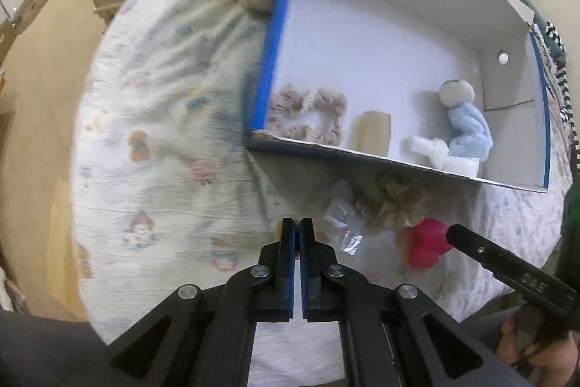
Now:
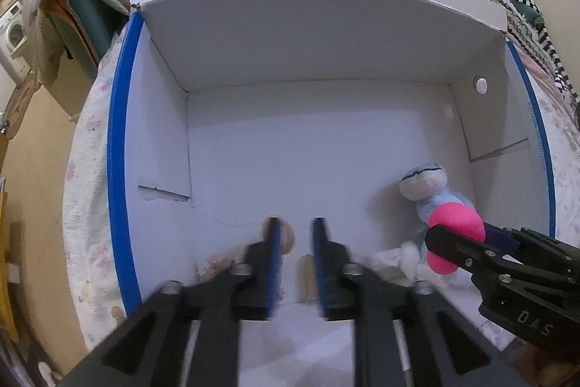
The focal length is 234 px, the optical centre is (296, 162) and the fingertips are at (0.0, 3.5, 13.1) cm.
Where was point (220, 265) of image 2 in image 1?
[291, 95]
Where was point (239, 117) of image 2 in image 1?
[329, 1]
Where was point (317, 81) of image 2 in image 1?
[389, 5]
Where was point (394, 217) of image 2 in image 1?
[430, 116]
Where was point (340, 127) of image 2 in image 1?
[401, 39]
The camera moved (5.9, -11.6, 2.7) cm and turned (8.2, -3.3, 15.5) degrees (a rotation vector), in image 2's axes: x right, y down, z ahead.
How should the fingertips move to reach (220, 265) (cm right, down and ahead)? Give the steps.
Same point in image 1: (291, 95)
Lens distortion: too large to triangulate
Estimated depth: about 17.7 cm
Right of the camera: about -6.4 cm
Down from the camera: about 8.6 cm
Offset = (right, down, depth) - fingertips = (-6.4, 8.6, 17.7) - (0.0, 3.5, 13.1) = (-6.4, 5.1, 4.6) cm
Is that point where the fingertips would close? no
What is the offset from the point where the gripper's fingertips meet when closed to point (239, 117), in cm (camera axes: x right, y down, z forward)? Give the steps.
Same point in image 1: (329, 1)
Lens distortion: too large to triangulate
Estimated depth: about 21.6 cm
Right of the camera: about -5.4 cm
Down from the camera: about -4.3 cm
Offset = (right, down, depth) - fingertips = (-5.4, -4.3, 21.6) - (0.0, 3.5, 13.1) = (-5.4, -7.8, 8.5) cm
Is that point where the fingertips would close? no
